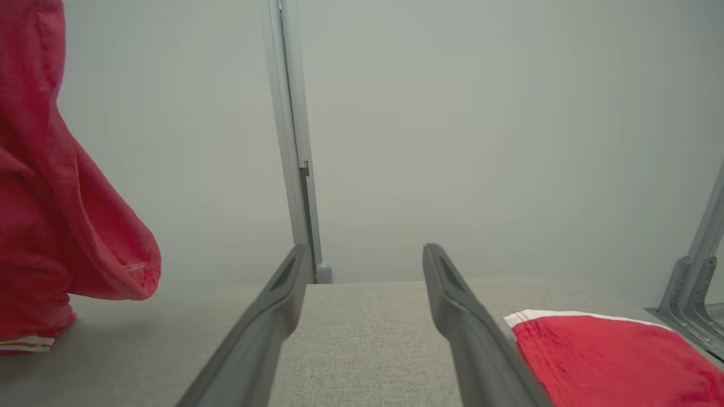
<question>The spot at 164,354 vs the spot at 605,138: is the first one nearer the camera? Reply YES or NO.</question>
<answer>YES</answer>
<question>At what distance from the camera does the spot at 572,259 appear?</question>
<answer>0.699 meters</answer>
<question>Quick one: depth of the spot at 244,146?</question>
<answer>0.616 meters</answer>
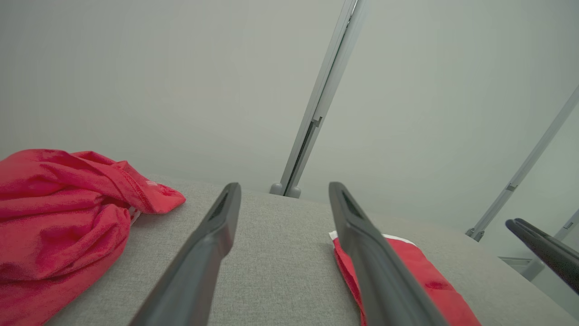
<question>The spot at 121,93 vs the spot at 101,215: is the first one nearer the camera? Reply YES or NO.</question>
<answer>NO</answer>
<question>At what distance from the camera does the spot at 116,43 appear?</question>
<answer>0.514 meters</answer>
<question>Quick one: depth of the spot at 507,61?</question>
<answer>0.725 meters</answer>
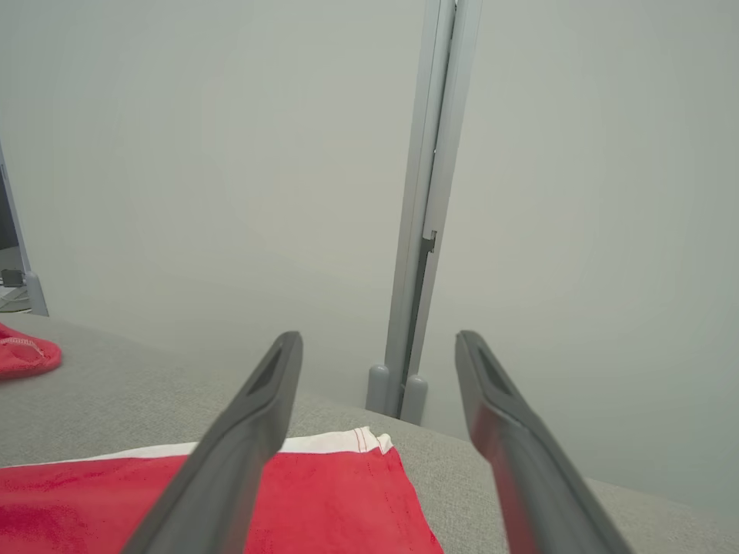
<question>The spot at 707,131 vs the spot at 13,415: is the first one nearer the camera? Reply YES or NO.</question>
<answer>NO</answer>
<question>At what distance from the camera does the spot at 230,145 appear?</question>
<answer>0.669 meters</answer>
<question>Quick one: depth of the spot at 76,490?</question>
<answer>0.209 meters</answer>
